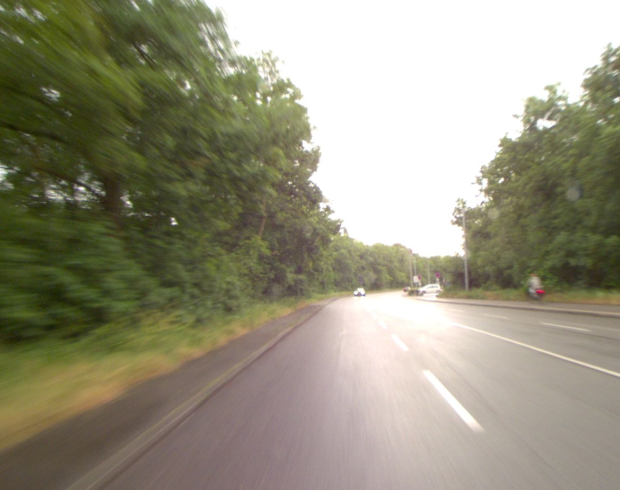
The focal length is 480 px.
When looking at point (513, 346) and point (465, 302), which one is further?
point (465, 302)

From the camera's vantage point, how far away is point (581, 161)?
29.9 meters

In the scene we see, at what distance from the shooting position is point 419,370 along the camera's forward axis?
8.81 metres

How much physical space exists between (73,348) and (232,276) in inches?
416

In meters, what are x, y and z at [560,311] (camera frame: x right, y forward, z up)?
(12.11, 22.13, -3.21)

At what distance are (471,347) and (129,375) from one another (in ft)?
25.9

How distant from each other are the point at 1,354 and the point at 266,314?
39.8 ft

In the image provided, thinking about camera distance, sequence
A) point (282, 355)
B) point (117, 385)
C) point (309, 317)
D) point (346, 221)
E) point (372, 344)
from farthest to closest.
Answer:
point (346, 221), point (309, 317), point (372, 344), point (282, 355), point (117, 385)

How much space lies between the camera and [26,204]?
1371 centimetres

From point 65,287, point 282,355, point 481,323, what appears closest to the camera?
point 65,287

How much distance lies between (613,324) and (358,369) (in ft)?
38.0

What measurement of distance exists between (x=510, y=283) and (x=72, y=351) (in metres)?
37.6

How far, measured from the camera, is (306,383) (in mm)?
7927

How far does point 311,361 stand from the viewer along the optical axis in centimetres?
1023

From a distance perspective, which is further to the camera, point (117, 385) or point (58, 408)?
point (117, 385)

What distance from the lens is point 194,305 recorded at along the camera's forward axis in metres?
14.2

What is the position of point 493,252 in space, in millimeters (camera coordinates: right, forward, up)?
(16065, 40801, -738)

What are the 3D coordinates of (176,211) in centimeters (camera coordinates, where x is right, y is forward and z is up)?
(-357, 1358, 87)

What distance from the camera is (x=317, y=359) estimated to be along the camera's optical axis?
34.0 ft

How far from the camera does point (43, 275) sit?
9.55 metres

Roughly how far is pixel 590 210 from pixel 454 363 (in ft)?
78.0

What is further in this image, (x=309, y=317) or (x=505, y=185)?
(x=505, y=185)

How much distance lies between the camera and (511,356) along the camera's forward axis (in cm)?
999
